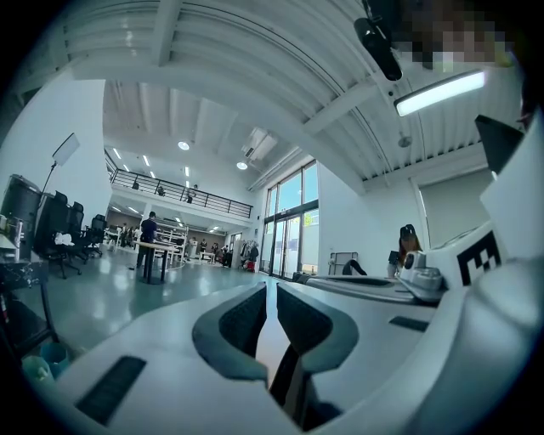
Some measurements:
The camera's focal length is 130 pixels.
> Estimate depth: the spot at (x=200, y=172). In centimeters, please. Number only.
601.3
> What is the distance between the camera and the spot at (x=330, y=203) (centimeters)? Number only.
333.3
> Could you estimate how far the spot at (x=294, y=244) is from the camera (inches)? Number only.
180.1
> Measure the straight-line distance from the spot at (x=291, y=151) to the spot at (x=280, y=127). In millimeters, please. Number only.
3675
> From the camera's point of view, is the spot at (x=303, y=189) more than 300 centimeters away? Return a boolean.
True
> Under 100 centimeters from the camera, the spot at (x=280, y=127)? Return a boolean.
False
